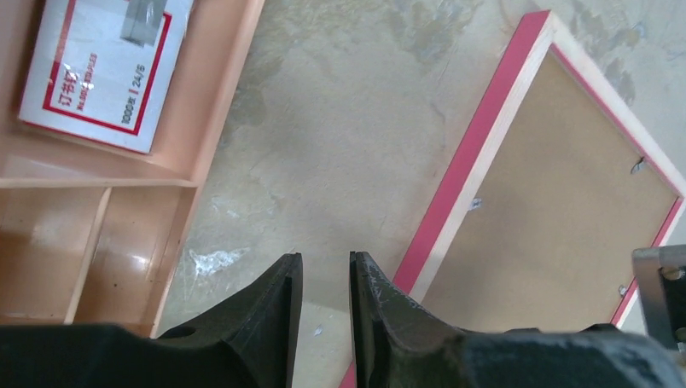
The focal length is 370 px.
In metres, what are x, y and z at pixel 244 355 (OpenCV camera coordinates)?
(-0.017, 0.028, 0.063)

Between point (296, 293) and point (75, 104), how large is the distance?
0.310 ft

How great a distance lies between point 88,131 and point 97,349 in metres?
0.11

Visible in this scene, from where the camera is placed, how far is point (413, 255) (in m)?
0.25

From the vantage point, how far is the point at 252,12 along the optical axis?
13.4 centimetres

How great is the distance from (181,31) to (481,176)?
0.20m

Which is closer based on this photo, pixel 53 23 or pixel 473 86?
pixel 53 23

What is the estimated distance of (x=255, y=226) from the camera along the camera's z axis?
0.657 feet

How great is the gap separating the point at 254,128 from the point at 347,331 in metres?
0.15

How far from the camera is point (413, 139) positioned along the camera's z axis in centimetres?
23.2

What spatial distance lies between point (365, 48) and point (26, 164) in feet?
0.53

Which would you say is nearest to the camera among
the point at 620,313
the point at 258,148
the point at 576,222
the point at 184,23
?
the point at 184,23

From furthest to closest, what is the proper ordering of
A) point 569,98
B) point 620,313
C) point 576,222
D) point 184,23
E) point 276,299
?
point 620,313
point 576,222
point 569,98
point 184,23
point 276,299

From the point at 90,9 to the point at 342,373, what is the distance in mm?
247

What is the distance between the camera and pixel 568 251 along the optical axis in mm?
349

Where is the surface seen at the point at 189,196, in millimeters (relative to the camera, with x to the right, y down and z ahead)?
(-62, 1, 149)

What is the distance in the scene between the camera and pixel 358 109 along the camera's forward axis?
0.21m

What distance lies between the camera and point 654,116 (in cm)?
35.7

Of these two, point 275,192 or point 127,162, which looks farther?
point 275,192

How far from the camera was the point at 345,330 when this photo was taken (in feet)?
0.82

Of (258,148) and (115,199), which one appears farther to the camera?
(258,148)

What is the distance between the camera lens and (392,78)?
8.43 inches

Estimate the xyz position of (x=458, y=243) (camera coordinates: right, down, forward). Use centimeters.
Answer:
(8.7, 3.7, 27.6)
